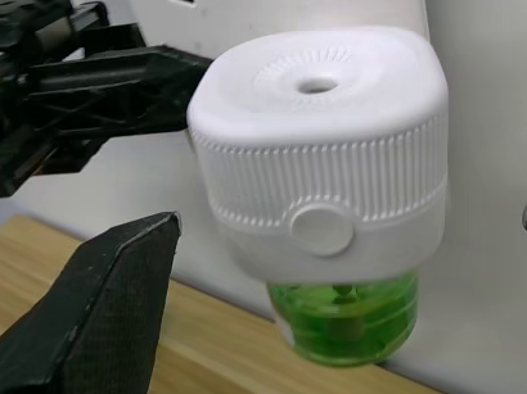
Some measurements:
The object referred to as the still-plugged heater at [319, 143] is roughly 9.8 cm long.
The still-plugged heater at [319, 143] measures 5.1 cm across.
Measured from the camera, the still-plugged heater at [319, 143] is 9.4 cm away.
